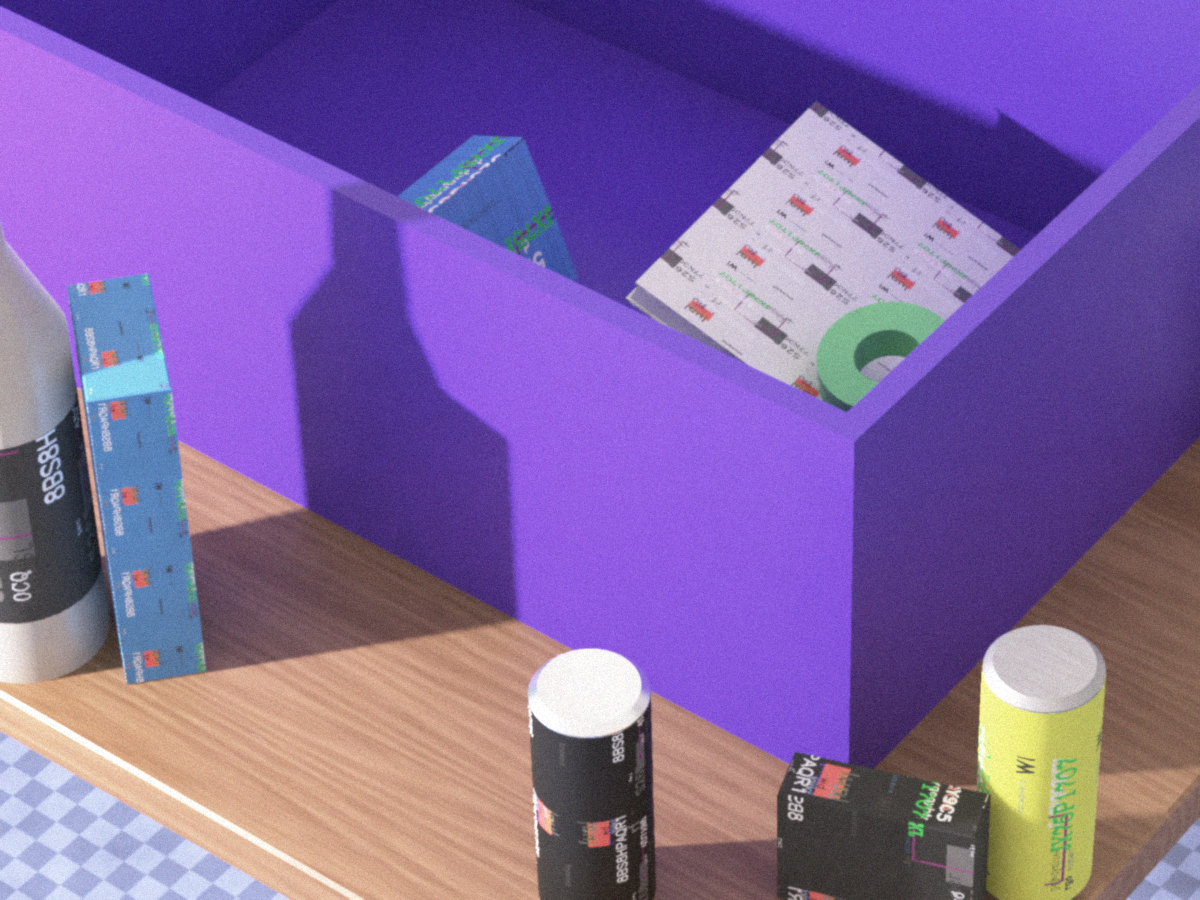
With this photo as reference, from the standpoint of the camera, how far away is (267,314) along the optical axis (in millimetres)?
2083

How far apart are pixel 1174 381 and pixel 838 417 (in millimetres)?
311

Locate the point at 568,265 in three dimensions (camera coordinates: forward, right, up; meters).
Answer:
(2.251, -0.016, 0.095)

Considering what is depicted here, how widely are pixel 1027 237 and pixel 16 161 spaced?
1.754ft

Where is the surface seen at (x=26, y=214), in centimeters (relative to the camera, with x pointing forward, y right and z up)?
(216.8, -28.6, 11.7)

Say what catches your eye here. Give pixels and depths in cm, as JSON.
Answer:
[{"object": "can", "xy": [592, 777], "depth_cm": 187.3}]

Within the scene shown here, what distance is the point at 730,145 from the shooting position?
2358 millimetres

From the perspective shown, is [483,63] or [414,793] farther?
[483,63]

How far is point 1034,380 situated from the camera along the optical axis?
6.510 ft

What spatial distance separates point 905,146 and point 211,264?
0.43 m

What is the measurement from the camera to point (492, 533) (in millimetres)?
2067

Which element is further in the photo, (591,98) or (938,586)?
(591,98)

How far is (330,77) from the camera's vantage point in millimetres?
2412

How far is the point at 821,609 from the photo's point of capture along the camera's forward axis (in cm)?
193.7

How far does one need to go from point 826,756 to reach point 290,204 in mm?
356

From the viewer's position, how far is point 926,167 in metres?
2.32

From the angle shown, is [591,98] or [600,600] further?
[591,98]

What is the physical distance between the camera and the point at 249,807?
79.08 inches
